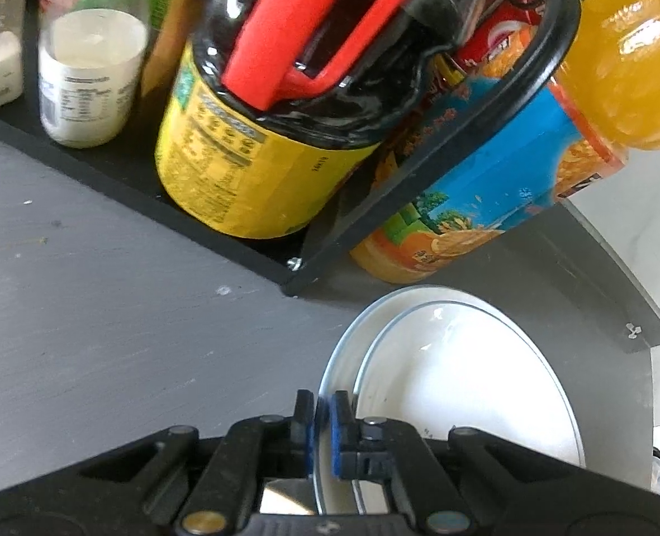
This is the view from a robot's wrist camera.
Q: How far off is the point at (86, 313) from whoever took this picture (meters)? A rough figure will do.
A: 0.19m
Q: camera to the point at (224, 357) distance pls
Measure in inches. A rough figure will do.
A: 8in
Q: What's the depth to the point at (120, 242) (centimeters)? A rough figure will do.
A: 21cm
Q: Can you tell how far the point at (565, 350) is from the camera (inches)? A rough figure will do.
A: 15in
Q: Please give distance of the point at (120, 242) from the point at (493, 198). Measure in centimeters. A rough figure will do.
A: 20cm
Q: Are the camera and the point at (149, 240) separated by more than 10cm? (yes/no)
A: yes
